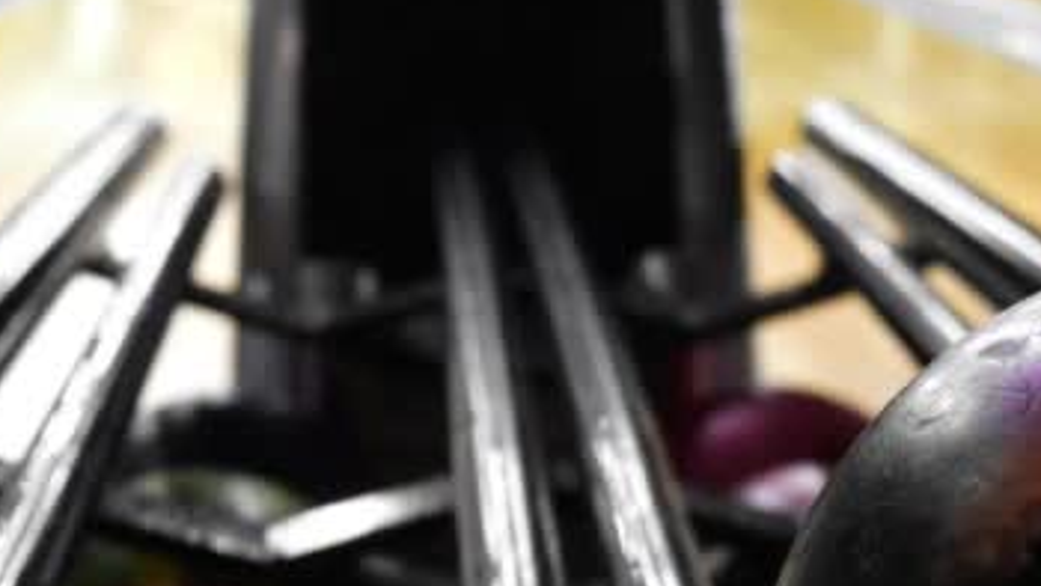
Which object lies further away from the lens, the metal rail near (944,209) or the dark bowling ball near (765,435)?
The dark bowling ball
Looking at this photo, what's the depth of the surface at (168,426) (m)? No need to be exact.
Around 3.43 meters
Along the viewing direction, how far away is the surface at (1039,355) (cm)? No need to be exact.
Around 196 centimeters
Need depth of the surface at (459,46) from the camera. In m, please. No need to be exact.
Around 3.66 meters
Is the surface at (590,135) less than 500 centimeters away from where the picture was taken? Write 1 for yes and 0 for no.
1
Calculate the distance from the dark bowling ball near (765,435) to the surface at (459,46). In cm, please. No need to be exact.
Around 60 centimeters
